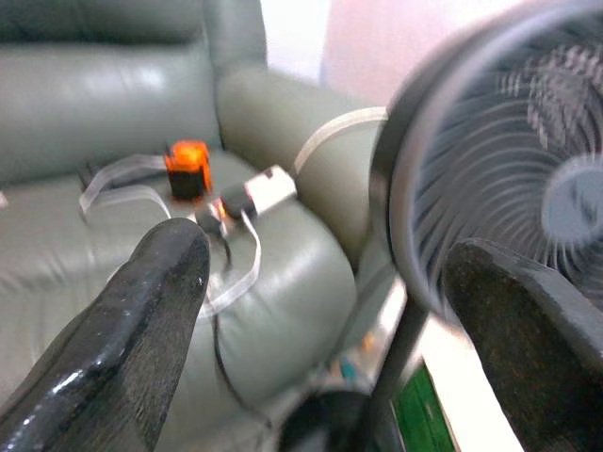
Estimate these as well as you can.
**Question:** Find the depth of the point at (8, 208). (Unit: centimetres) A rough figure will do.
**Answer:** 64 cm

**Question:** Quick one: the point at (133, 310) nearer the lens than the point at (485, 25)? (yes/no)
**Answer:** yes

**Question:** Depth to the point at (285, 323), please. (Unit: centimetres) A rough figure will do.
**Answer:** 53 cm

